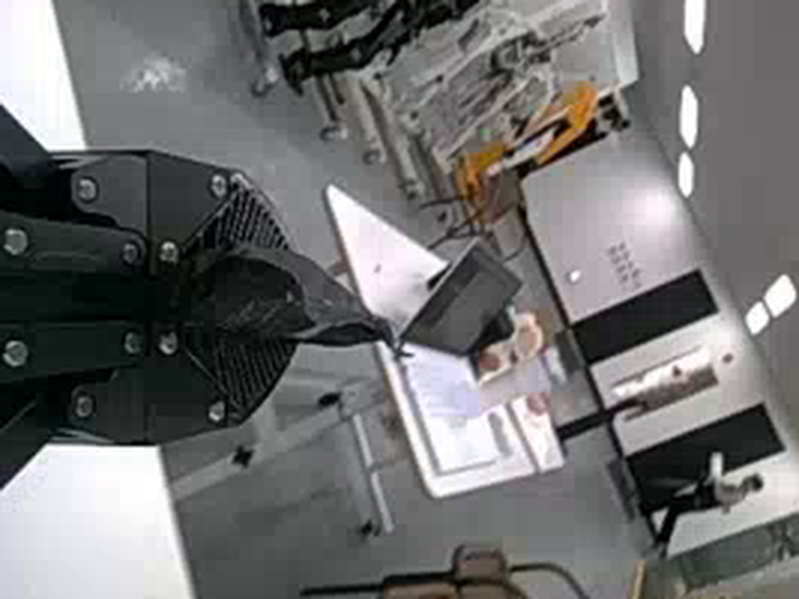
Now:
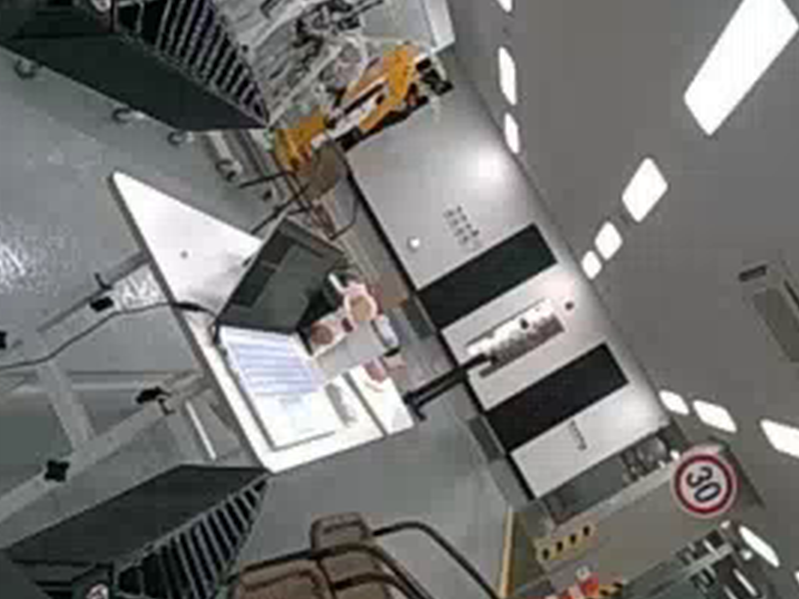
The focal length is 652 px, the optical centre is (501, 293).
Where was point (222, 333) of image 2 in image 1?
[405, 350]
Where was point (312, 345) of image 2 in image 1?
[480, 371]
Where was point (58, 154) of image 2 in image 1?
[273, 164]
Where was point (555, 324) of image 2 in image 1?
[709, 376]
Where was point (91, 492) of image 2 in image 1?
[266, 481]
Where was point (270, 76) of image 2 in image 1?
[460, 105]
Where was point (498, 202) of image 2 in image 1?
[663, 243]
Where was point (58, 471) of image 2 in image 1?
[244, 457]
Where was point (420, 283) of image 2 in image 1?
[575, 316]
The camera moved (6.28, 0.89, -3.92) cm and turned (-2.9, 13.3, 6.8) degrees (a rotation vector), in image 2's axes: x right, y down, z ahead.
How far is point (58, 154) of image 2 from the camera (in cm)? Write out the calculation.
Match in image 1: (273, 164)
Lens distortion: small
With the camera's turn undone = (273, 164) rotated by (2.9, -13.3, -6.8) degrees = (62, 153)
Parallax in x = 62 − 58 = 4 px, too small to triangulate
Depth ≈ 246.9 cm
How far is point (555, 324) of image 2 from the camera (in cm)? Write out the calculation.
Match in image 1: (709, 376)
Lens distortion: small
With the camera's turn undone = (709, 376) rotated by (2.9, -13.3, -6.8) degrees = (557, 324)
Parallax in x = 557 − 555 = 2 px, too small to triangulate
Depth ≈ 970.0 cm
